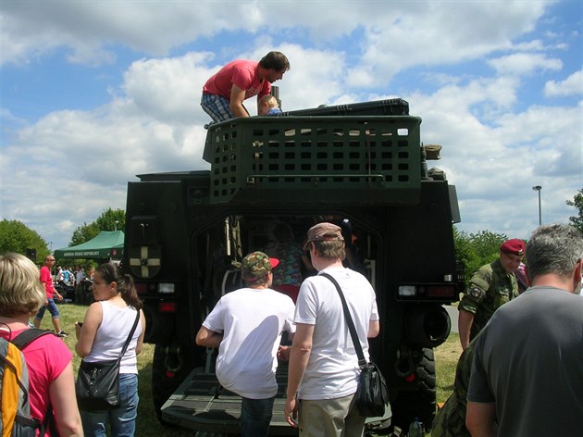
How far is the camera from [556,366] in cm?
223

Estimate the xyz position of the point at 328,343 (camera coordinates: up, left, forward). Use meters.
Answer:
(-0.66, -0.20, 3.48)

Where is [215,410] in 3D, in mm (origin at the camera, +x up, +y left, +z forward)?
(-1398, 556, 4746)

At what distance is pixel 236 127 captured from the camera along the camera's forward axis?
4.77 meters

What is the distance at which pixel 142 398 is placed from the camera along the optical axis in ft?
23.9

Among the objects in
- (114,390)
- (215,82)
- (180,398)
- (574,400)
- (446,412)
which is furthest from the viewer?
(215,82)

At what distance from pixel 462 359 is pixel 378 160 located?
232cm

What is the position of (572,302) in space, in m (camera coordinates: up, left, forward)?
(-0.29, -0.97, 2.26)

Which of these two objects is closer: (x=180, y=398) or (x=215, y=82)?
(x=180, y=398)

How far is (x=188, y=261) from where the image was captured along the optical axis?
560cm

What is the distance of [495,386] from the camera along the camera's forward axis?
236 cm

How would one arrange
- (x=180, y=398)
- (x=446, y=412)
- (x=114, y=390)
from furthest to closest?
(x=180, y=398), (x=114, y=390), (x=446, y=412)

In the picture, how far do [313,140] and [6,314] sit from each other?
270 centimetres

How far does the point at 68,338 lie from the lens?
1187cm

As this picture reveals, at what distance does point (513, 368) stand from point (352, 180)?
2.57m

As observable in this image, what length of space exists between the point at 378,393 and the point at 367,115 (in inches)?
92.0

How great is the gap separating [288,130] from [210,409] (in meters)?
2.11

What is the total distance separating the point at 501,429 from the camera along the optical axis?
237 cm

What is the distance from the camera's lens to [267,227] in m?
6.48

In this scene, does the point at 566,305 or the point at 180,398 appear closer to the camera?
the point at 566,305

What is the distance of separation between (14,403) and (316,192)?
2.82m

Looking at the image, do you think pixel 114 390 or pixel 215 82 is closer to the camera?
pixel 114 390

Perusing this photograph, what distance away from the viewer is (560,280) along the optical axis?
7.77ft
